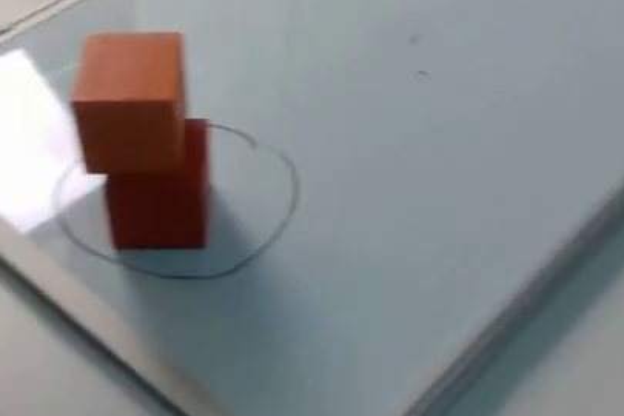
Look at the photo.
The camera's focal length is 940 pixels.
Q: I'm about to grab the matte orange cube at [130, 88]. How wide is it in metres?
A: 0.051 metres
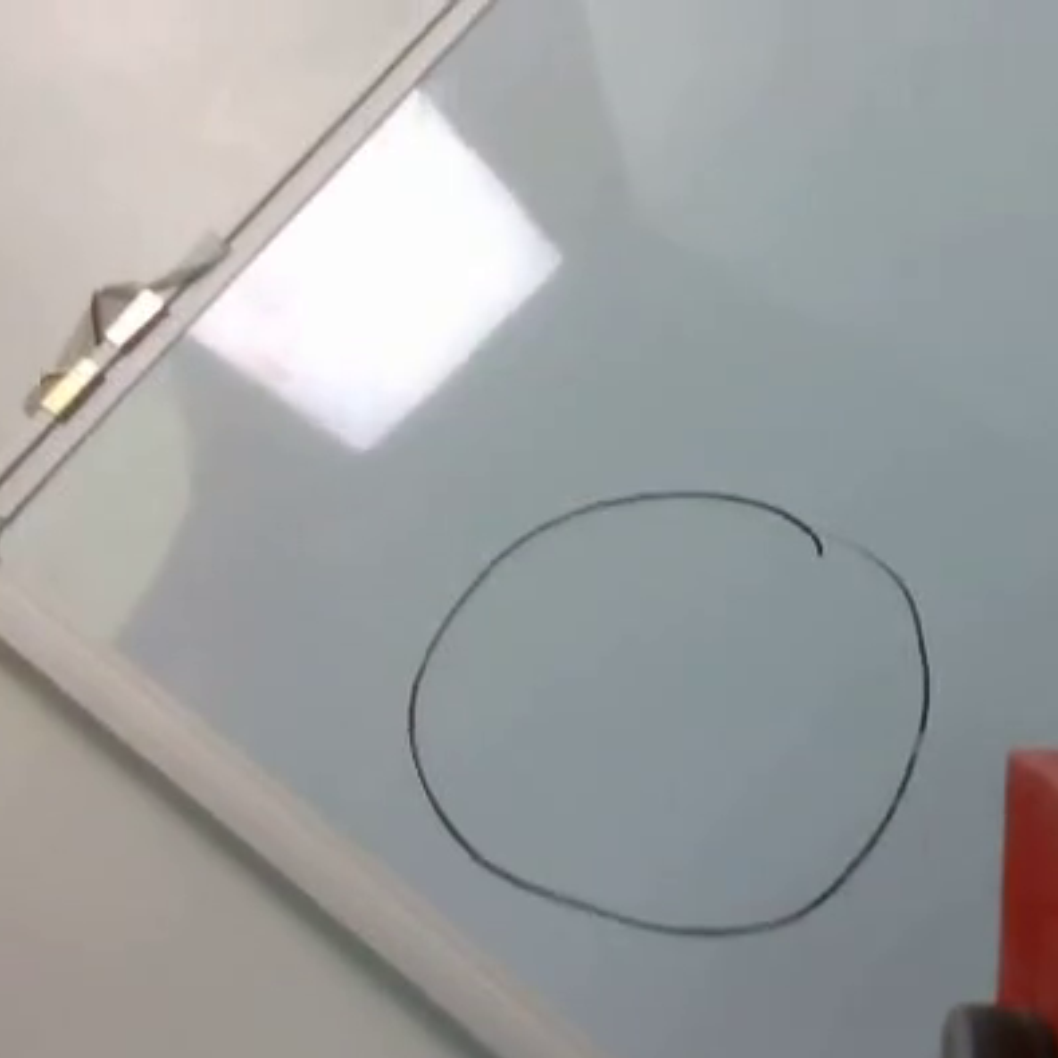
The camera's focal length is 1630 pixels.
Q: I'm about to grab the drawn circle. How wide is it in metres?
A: 0.133 metres
